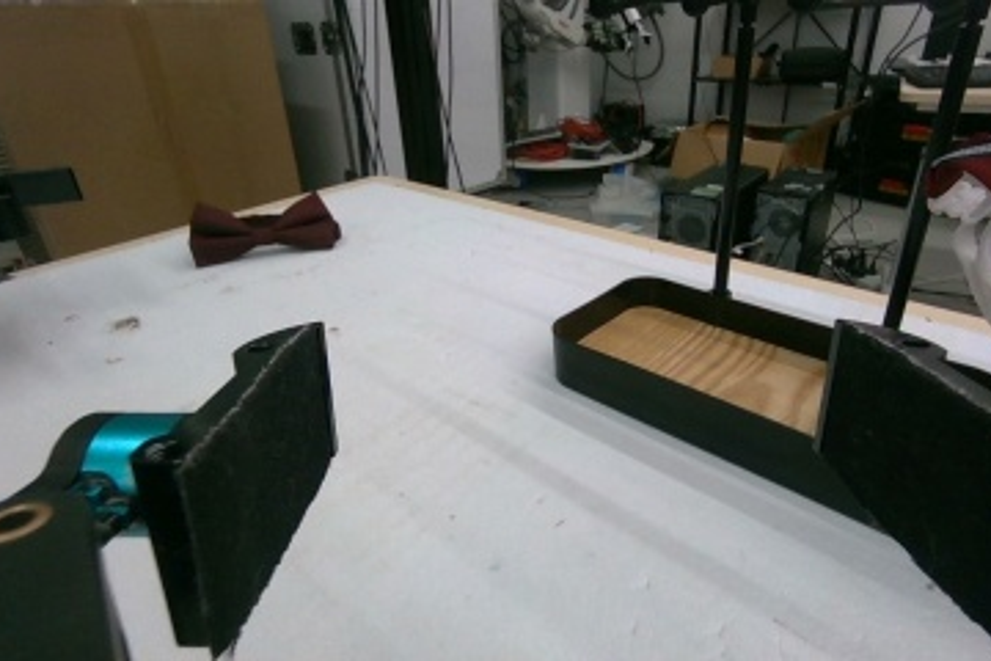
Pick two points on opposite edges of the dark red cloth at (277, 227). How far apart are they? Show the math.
Real size ~ 12.1 cm
Opposite edges: (192, 236), (334, 222)
Size in the image = sqrt((334 - 192)**2 + (236 - 222)**2) = 143 px
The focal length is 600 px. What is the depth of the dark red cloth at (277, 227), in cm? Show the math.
Depth = focal length * real size / size in the image = 600 * 12.1 / 143 = 50.8 cm
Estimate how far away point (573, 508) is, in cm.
24.9
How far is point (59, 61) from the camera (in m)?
1.557
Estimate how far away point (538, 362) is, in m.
0.350
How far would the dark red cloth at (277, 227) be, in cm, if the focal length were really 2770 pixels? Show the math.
Depth = focal length * real size / size in the image = 2770 * 12.1 / 143 = 234.4 cm
